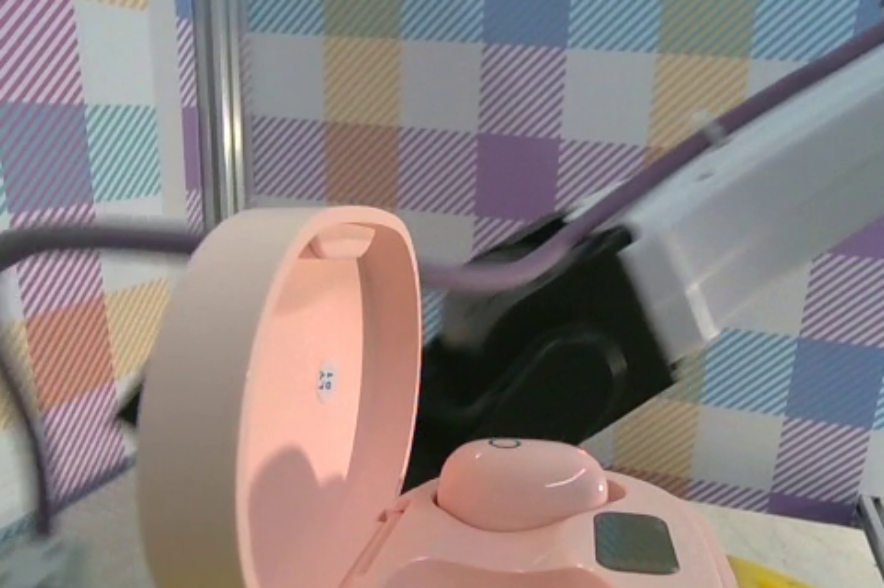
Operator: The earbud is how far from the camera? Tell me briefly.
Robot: From the lens, the earbud is about 3 in away.
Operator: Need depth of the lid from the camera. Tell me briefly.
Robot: The estimated depth of the lid from the camera is 3 in.
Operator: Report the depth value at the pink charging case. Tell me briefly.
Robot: Along the camera's viewing axis, the pink charging case is 3 in out.
